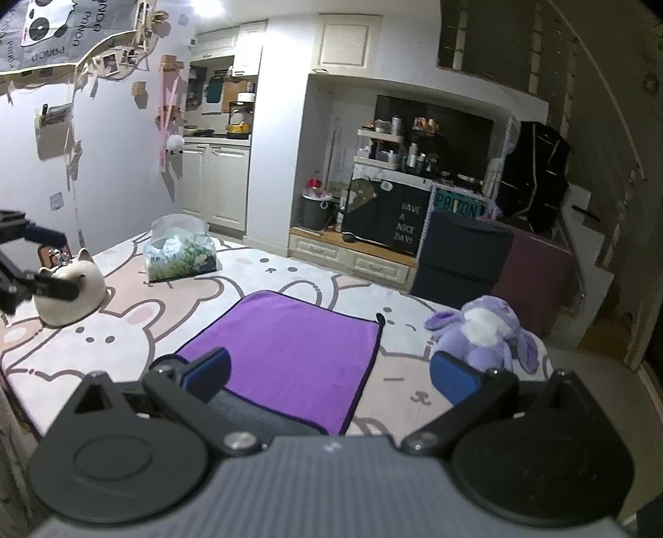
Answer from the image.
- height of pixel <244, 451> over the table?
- Roughly 31.1 centimetres
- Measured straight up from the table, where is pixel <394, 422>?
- Roughly 0.0 centimetres
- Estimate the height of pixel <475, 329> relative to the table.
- Roughly 7.0 centimetres
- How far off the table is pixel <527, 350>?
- Roughly 4.7 centimetres
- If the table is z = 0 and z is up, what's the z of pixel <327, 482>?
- Roughly 31.7 centimetres
